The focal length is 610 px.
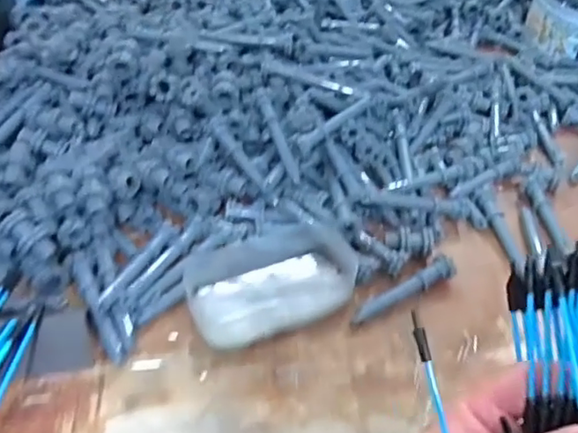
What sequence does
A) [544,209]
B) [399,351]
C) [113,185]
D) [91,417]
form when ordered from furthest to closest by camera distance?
[544,209] → [113,185] → [399,351] → [91,417]

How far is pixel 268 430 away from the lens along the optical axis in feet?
1.24

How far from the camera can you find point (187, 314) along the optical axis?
43.4 cm

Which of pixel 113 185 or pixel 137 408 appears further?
pixel 113 185

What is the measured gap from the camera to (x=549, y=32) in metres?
0.76

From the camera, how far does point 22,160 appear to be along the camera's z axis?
0.48 meters

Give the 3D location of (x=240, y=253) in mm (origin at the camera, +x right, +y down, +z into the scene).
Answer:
(-36, 27, 457)

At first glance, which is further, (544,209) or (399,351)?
(544,209)

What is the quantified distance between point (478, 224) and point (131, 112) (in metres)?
0.32

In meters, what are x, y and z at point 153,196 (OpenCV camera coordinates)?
(-0.111, -0.016, 0.507)

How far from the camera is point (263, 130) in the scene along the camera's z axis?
53.8cm

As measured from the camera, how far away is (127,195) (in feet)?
1.56

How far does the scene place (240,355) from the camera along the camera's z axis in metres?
0.42

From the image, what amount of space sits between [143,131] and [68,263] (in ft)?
0.48

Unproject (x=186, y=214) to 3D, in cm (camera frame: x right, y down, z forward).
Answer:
(-8.3, -0.2, 49.6)

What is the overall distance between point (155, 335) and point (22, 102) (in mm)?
251

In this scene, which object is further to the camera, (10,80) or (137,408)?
(10,80)

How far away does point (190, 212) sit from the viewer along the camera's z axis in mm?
493

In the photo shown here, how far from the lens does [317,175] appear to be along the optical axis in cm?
55.0

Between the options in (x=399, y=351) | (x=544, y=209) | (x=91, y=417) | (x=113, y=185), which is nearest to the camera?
(x=91, y=417)

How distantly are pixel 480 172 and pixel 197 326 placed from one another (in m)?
0.30

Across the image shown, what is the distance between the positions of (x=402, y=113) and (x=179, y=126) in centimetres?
21.6

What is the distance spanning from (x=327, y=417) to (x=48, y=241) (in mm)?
230
